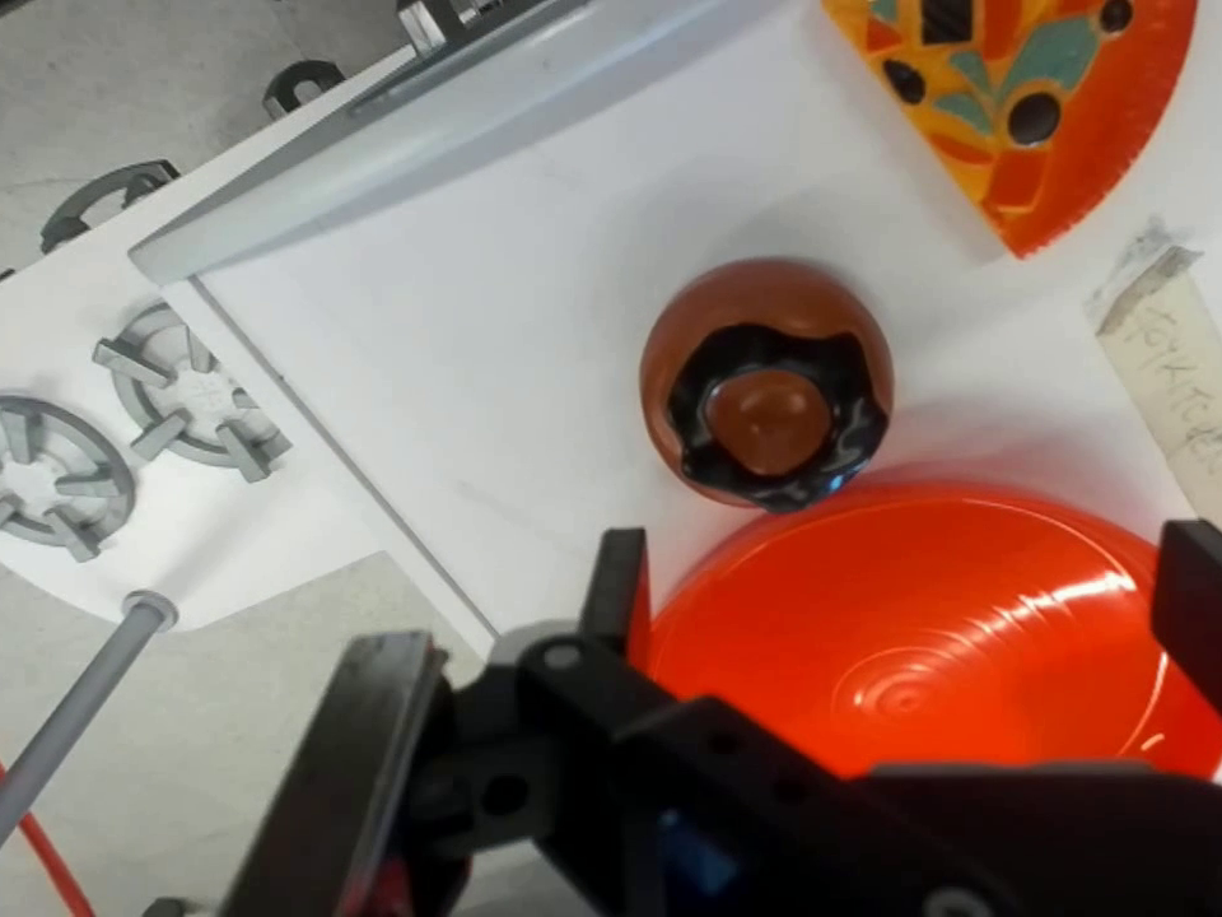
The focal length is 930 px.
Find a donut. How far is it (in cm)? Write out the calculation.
Location: (768, 414)
Endpoints: (640, 385), (894, 385)
Span in the image = 894 - 640 = 254 px
True span: about 5.8 cm
Distance = focal length * true span / span in the image = 930 * 5.8 / 254 = 21.2 cm
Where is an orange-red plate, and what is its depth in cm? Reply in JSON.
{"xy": [929, 624], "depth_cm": 27.8}
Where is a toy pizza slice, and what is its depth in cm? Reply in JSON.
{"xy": [1044, 116], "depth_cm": 18.5}
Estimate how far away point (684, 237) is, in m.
0.22
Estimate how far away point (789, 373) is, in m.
0.20
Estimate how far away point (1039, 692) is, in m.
0.29
